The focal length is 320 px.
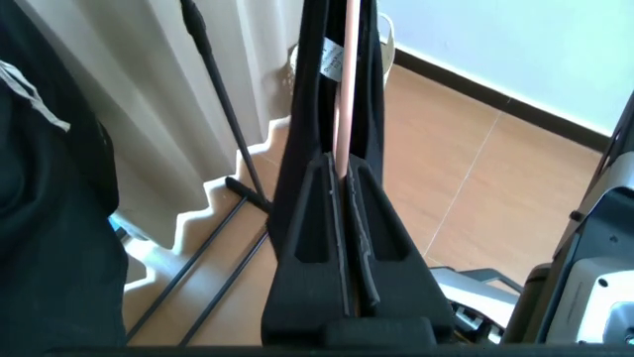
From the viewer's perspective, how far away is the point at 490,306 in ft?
2.737

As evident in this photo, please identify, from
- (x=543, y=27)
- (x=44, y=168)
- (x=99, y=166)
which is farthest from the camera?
(x=543, y=27)

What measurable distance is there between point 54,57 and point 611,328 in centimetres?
81.9

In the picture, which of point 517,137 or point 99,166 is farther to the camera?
point 517,137

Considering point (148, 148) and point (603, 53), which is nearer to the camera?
point (148, 148)

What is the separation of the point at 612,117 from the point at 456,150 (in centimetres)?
56.9

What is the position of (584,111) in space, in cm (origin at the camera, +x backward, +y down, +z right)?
(-127.6, -26.8, 107.4)

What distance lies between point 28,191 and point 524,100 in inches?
64.68

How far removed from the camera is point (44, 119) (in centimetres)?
46.4

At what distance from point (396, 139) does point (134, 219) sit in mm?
1055

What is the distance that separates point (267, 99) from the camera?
4.324 feet

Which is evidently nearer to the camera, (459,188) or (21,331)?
(21,331)

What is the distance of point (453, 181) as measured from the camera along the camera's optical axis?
51.76 inches

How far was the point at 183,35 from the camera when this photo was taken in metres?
0.845

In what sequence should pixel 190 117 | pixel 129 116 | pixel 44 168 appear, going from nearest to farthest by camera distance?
pixel 44 168 → pixel 129 116 → pixel 190 117

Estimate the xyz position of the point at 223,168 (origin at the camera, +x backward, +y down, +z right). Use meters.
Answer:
(-1.252, -0.042, -0.353)

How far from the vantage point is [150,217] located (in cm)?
103.3

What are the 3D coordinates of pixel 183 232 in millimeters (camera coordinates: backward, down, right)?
(-1234, 204, -500)

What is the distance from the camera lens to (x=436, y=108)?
59.22 inches

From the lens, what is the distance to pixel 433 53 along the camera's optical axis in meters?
1.487

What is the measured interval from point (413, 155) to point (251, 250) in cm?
77.5

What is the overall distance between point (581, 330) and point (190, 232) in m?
1.193

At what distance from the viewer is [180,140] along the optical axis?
1050mm
